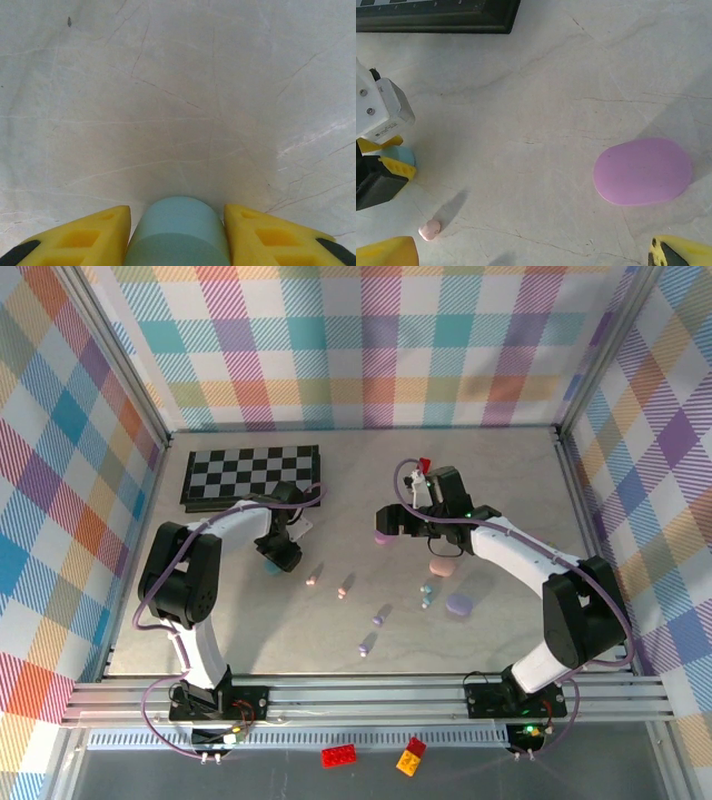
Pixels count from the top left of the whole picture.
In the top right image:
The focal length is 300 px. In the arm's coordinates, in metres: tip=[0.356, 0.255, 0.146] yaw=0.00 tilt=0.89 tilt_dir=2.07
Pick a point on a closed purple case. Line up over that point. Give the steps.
Closed purple case: pixel (642, 173)
Where the gripper would land: (630, 238)
Error right in the image: about 0.017 m
Error up in the image: about 0.039 m
Image right, in the arm's axes = (cos(yaw), sin(yaw)) = (cos(0.00), sin(0.00)) = (1.000, 0.000)
Image up, in the arm's axes = (-sin(yaw), cos(yaw)) = (0.000, 1.000)
Move = error right * image right + error up * image up = 0.017 * (1.000, 0.000) + 0.039 * (0.000, 1.000) = (0.017, 0.039) m
New position = tip + move = (0.356, 0.255) + (0.017, 0.039) = (0.373, 0.294) m
Length of the move = sqrt(0.017^2 + 0.039^2) = 0.043 m
Already lined up (within 0.02 m)? 0.043 >= 0.02, so no
